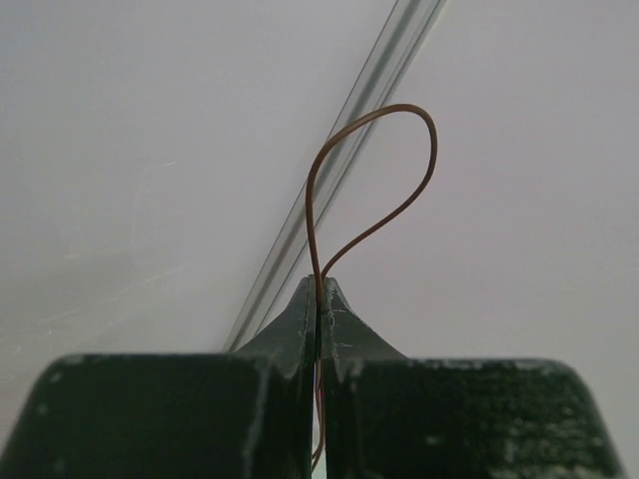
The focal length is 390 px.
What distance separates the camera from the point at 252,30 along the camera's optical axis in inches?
8.83

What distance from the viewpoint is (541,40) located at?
330 mm

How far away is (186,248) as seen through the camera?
0.31 meters

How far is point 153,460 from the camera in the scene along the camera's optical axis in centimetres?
2.9

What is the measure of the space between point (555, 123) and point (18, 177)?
1.265 ft

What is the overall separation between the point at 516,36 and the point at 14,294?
1.352 ft

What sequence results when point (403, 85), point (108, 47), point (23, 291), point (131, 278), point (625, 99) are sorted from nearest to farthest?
point (108, 47)
point (23, 291)
point (131, 278)
point (625, 99)
point (403, 85)

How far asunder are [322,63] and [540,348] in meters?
0.34

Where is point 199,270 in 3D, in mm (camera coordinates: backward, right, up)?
(-350, -111, -25)

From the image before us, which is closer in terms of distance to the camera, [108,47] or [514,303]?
[108,47]

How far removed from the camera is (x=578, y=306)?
1.195 feet

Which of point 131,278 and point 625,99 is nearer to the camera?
point 131,278

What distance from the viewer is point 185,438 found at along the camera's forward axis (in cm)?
3.0

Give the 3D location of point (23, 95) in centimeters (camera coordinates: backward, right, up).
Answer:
(-14.7, -11.4, 5.6)

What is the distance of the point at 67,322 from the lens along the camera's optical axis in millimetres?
245

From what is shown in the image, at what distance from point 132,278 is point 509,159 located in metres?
0.34

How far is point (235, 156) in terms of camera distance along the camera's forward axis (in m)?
0.29
